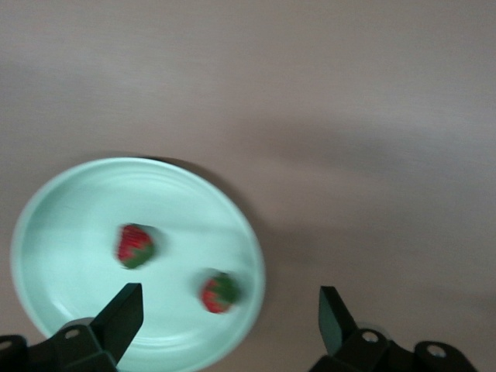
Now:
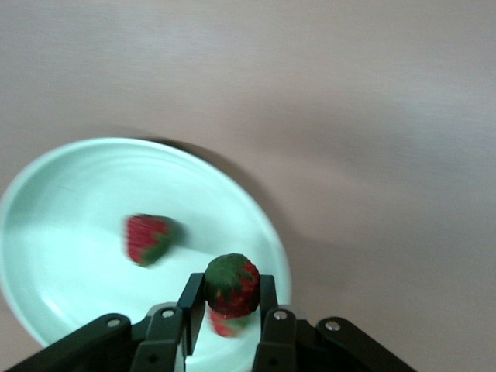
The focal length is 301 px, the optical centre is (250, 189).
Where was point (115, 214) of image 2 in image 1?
[110, 224]
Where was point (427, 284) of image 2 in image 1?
[374, 253]
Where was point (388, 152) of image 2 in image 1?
[324, 149]
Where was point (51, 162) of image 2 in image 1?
[57, 185]
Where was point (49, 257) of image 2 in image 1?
[57, 269]
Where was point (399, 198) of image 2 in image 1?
[339, 185]
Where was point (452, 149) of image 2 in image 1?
[372, 141]
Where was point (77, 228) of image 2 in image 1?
[80, 240]
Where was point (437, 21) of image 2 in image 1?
[342, 50]
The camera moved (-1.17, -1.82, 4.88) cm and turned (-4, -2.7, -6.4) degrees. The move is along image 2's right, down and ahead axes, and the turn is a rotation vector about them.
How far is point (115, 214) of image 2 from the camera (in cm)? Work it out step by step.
Same point in image 1: (110, 224)
Lens distortion: small
Without the rotation = (110, 224) rotated by (4, 2.7, 6.4) degrees = (126, 188)
Disparity in y = 188 − 214 = -26 px
Pixels from centre = 188 − 189 = -1 px
Depth = (focal length × move down − pixels from centre × move ahead) ÷ disparity = (301 × (-1.82) − (-1) × 4.88) ÷ (-26) = (-547.82 − (-4.88)) ÷ (-26) = -542.94 ÷ (-26) = 20.9 cm
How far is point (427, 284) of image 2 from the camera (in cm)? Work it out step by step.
Same point in image 1: (374, 253)
Lens distortion: small
Without the rotation = (374, 253) rotated by (4, 2.7, 6.4) degrees = (382, 247)
Disparity in x = 382 − 427 = -45 px
Pixels from centre = 382 − 250 = 132 px
Depth = (focal length × move right − pixels from centre × move ahead) ÷ disparity = (301 × (-1.17) − 132 × 4.88) ÷ (-45) = (-352.17 − 644.16) ÷ (-45) = -996.33 ÷ (-45) = 22.1 cm
